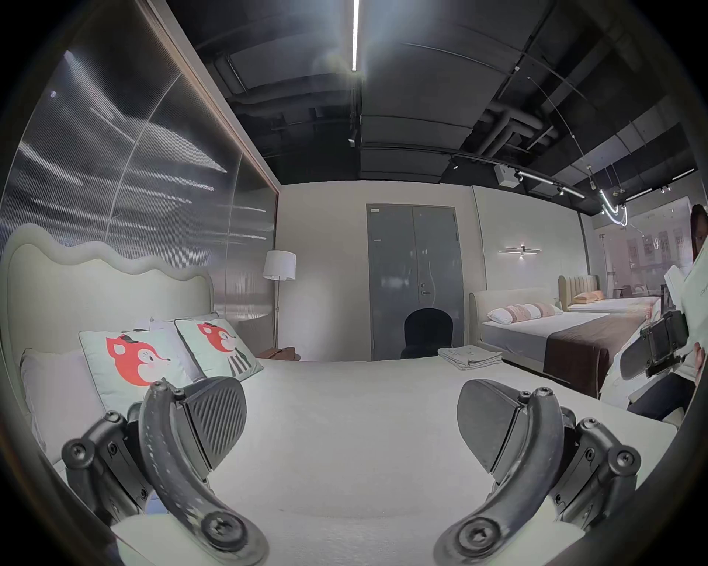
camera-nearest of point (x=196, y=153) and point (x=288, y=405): point (x=288, y=405)
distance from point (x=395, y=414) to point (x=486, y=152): 4.29 m
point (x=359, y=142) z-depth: 2.25 m
